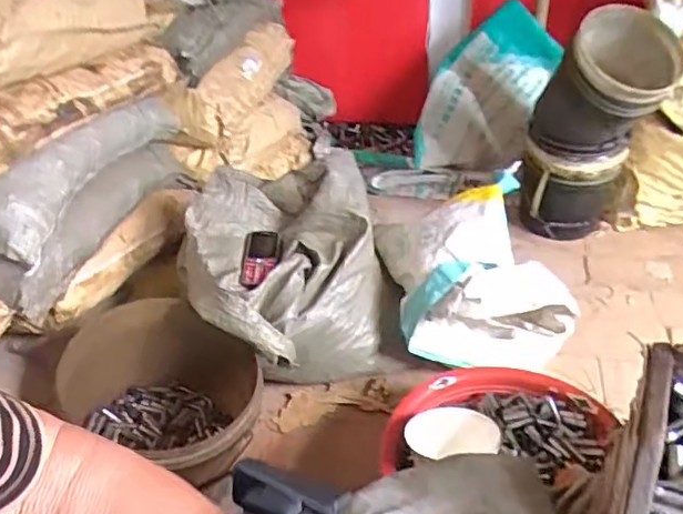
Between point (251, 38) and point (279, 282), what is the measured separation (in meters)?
0.666

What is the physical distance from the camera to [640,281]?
137.5 centimetres

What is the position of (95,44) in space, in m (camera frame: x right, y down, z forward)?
(-0.357, -0.308, 0.906)

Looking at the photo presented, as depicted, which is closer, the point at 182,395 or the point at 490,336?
the point at 182,395

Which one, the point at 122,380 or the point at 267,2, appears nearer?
the point at 122,380

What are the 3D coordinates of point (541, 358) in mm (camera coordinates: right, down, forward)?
(381, 192, 1180)

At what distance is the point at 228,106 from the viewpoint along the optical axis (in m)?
1.244

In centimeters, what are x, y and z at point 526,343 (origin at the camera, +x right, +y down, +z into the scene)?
(34.8, 16.3, 116.7)

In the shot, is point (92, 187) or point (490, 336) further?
point (490, 336)

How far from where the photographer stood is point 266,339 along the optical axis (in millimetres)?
859

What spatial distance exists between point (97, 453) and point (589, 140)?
3.921 ft

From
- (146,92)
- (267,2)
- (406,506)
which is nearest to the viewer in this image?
(406,506)

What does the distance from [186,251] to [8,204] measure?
249mm

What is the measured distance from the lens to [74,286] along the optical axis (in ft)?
3.074

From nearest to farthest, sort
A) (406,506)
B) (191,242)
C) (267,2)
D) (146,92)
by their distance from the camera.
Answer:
(406,506), (191,242), (146,92), (267,2)

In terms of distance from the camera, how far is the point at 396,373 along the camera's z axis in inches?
45.20

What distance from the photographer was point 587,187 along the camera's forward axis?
140.9 centimetres

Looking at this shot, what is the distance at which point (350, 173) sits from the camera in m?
1.038

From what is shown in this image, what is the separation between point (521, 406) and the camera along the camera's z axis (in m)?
0.962

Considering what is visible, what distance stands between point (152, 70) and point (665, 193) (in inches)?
46.97

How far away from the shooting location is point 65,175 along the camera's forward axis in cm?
91.4

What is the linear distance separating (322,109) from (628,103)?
0.765 meters

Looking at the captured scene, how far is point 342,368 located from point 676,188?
0.953 m
